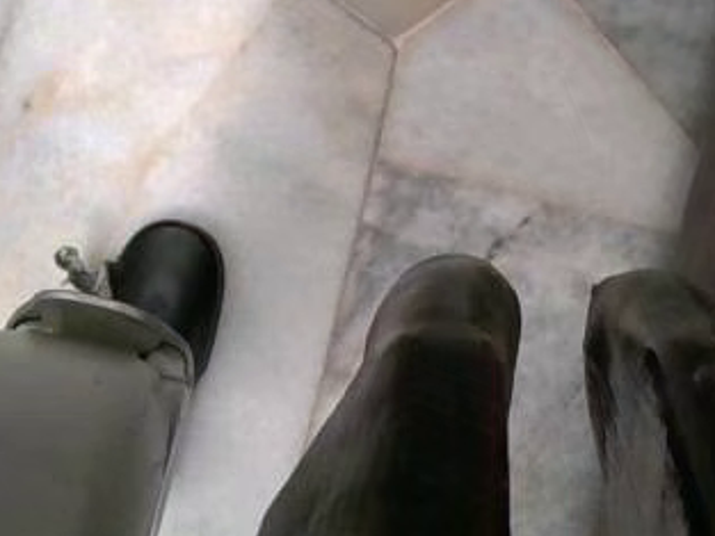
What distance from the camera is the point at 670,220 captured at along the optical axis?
658 mm

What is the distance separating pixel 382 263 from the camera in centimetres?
64.9

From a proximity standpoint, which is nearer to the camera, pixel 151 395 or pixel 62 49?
pixel 151 395

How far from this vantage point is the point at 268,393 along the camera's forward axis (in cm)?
65.4

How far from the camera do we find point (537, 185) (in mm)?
648

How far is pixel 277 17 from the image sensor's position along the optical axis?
24.78 inches

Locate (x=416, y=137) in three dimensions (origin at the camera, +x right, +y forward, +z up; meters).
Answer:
(0.043, 0.641, 0.091)

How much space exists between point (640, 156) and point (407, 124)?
0.174 m

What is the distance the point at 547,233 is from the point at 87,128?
0.322 metres

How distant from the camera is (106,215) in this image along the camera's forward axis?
2.092 feet

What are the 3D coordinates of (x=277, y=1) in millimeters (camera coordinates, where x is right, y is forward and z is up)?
(-53, 628, 181)

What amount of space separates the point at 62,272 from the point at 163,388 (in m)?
0.355

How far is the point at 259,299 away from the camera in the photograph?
647 mm

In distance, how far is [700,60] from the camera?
2.110 ft

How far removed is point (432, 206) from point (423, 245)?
2.8cm

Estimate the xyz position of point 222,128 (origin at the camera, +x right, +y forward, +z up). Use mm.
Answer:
(-89, 636, 94)

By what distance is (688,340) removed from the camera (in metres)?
0.076

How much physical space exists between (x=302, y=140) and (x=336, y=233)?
0.225ft

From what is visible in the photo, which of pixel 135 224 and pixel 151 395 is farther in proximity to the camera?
pixel 135 224

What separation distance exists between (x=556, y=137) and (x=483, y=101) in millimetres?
60

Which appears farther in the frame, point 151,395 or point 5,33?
point 5,33
